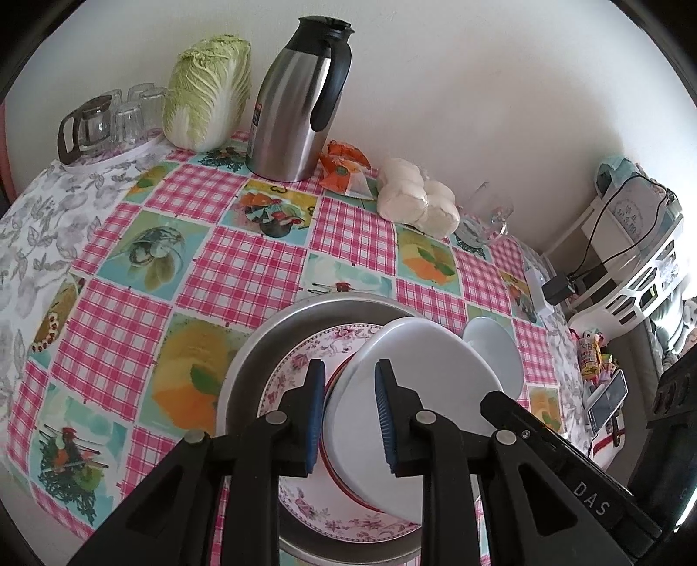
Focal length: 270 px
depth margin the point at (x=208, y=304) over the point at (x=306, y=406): 16.3 centimetres
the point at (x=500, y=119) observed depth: 41.2 centimetres
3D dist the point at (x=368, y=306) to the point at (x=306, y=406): 16.4 centimetres
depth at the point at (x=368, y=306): 23.7 centimetres
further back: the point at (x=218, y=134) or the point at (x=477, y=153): The point at (x=477, y=153)
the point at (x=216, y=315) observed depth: 24.0 centimetres
